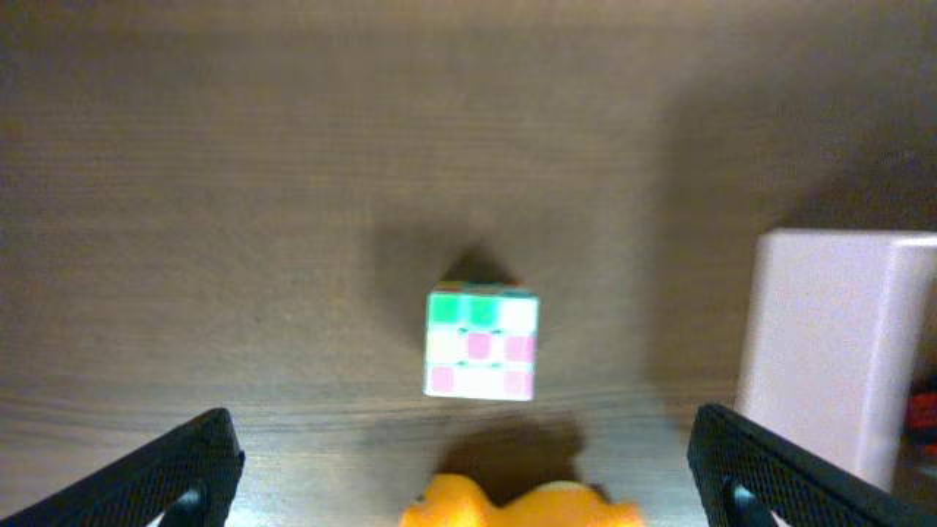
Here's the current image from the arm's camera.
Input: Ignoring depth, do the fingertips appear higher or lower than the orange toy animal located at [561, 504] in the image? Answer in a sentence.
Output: In the image, the fingertips appear higher than the orange toy animal located at [561, 504].
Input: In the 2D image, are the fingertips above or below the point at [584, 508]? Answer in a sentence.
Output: In the 2D image, the fingertips are above the point at [584, 508].
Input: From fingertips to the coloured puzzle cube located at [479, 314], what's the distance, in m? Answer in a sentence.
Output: The distance separating the coloured puzzle cube located at [479, 314] from the fingertips is 0.154 m.
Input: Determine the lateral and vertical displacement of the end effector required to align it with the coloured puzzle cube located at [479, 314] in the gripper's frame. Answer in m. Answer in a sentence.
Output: To line the gripper up with the coloured puzzle cube located at [479, 314] in its own frame, it should move 0.005 m right and 0.060 m down.
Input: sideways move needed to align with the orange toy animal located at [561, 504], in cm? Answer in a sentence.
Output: To line the gripper up with the orange toy animal located at [561, 504], it needs to move 5.3 cm right.
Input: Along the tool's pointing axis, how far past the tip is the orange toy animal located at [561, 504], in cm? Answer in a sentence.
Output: Ignoring sideways offset, the orange toy animal located at [561, 504] is ahead of the fingertips along the tool axis by 11.3 cm.
